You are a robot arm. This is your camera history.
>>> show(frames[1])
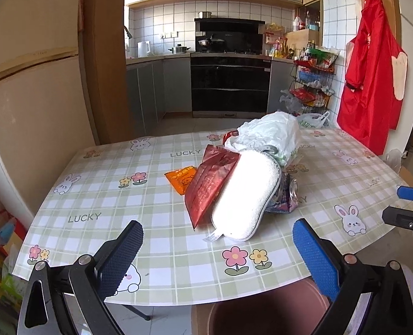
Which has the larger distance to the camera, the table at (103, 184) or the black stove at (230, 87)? the black stove
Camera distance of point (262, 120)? around 35.3 centimetres
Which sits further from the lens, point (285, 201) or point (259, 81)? point (259, 81)
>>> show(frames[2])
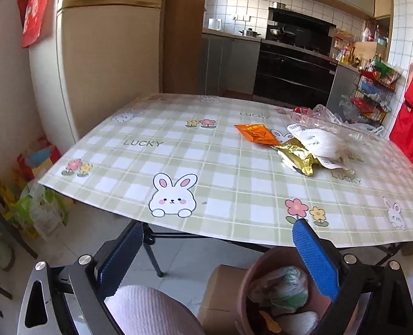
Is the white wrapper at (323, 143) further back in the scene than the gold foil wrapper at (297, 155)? no
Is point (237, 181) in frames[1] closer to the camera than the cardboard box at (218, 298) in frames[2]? yes
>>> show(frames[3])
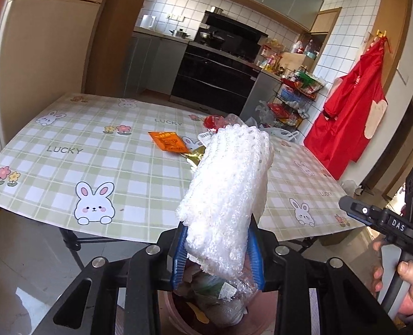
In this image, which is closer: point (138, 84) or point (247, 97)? point (138, 84)
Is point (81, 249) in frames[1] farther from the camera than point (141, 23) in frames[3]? no
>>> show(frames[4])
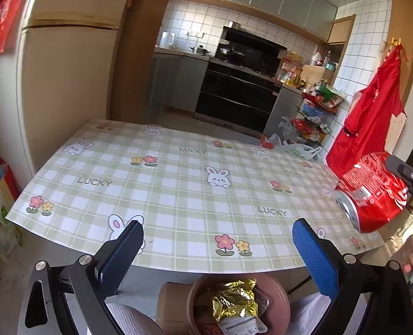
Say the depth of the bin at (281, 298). around 36.8 centimetres
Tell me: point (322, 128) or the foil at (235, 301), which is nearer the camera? the foil at (235, 301)
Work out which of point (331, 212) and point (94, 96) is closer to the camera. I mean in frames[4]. point (331, 212)
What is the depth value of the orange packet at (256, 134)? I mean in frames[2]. around 43.5 centimetres
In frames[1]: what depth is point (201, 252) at around 29.2 centimetres
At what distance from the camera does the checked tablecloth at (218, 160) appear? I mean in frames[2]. around 36.0 centimetres
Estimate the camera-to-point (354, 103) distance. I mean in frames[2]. around 126.0 centimetres
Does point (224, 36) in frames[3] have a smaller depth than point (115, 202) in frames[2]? no
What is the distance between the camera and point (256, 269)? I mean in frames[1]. around 25.7 centimetres
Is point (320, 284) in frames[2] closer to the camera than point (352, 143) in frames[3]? yes
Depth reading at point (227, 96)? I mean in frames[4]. around 212.4 centimetres
